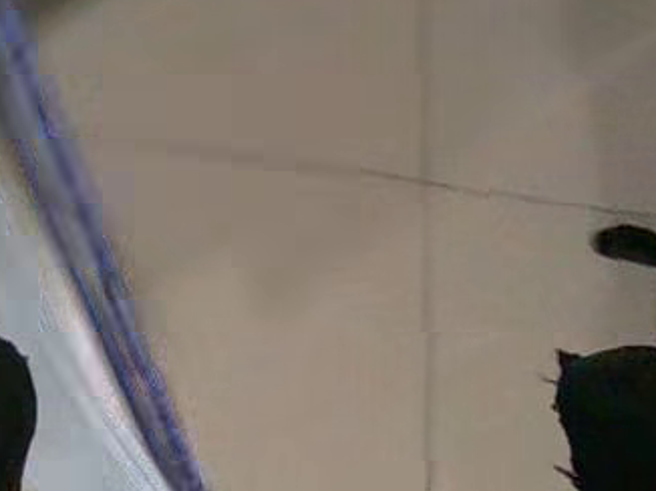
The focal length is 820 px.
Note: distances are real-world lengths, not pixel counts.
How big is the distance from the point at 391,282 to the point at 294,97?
0.809 ft

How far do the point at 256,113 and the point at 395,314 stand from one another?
283 mm

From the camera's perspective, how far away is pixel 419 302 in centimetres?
95.1

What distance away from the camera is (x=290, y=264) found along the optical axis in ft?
2.991

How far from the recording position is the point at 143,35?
0.932 m

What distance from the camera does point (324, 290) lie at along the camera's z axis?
3.008ft

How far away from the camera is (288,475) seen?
85.0 centimetres

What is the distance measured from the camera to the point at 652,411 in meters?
0.090

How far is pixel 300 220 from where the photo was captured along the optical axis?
93.0 cm

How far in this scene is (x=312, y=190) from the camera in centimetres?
94.4

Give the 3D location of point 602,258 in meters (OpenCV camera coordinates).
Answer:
(0.337, 0.018, 1.052)

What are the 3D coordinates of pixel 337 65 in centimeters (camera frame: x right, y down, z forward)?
(0.7, -21.7, 99.8)

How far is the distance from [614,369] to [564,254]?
3.181ft

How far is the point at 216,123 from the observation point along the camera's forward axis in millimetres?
929

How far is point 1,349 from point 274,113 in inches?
34.56

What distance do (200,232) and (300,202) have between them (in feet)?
0.408

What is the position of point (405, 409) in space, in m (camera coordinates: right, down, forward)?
(0.084, 0.185, 0.912)

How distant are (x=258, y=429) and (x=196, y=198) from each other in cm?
26.4
